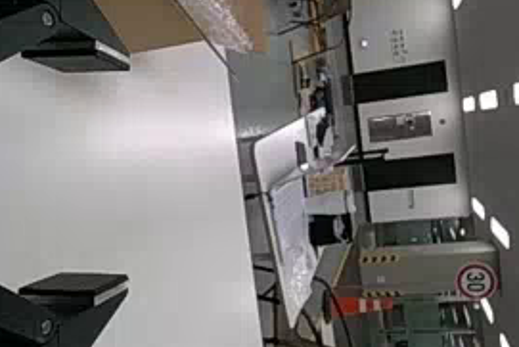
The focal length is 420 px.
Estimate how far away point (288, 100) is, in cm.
433.8
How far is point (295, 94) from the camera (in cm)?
469.4
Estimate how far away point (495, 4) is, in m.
6.234
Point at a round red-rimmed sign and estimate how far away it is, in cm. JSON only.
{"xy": [475, 280], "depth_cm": 476.4}
